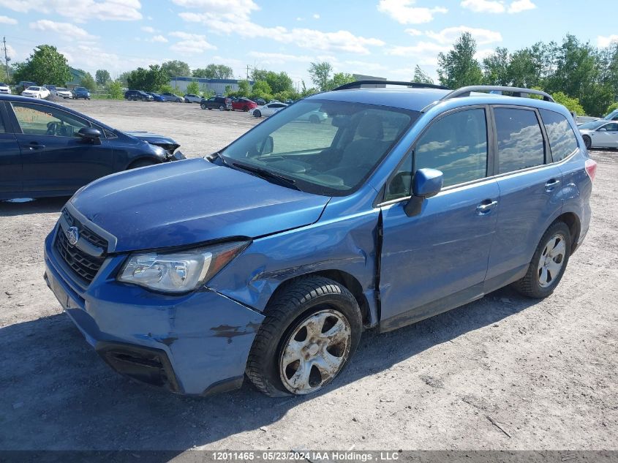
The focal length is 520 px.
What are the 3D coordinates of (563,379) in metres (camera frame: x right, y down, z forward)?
(1.81, 1.05, 3.70)

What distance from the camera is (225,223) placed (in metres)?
2.80

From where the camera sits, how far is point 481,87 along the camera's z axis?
409cm

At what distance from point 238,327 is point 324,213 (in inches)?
32.9

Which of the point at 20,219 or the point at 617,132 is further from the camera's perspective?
the point at 617,132

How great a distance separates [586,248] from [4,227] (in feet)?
24.5

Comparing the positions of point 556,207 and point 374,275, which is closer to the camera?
point 374,275

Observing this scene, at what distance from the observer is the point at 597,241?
286 inches

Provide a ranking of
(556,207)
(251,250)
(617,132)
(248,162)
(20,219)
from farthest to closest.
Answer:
(617,132) → (20,219) → (556,207) → (248,162) → (251,250)

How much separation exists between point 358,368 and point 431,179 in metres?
1.41

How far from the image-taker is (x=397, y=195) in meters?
3.43

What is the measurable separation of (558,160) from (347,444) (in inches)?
135

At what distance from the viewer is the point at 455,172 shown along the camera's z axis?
3846 millimetres

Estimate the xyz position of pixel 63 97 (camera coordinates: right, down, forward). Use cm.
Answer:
(-3198, -1742, 6781)

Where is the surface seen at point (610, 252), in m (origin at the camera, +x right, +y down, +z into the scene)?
(3.91, 0.28, 6.76)

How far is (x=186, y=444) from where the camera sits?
9.15ft

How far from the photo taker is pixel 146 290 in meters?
2.65

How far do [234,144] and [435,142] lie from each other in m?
1.68

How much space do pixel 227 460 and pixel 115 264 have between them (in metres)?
1.18

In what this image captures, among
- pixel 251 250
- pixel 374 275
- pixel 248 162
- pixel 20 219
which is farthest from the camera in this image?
pixel 20 219

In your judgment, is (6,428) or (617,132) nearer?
(6,428)

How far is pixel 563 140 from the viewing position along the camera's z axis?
5016mm

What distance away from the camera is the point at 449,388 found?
11.5ft
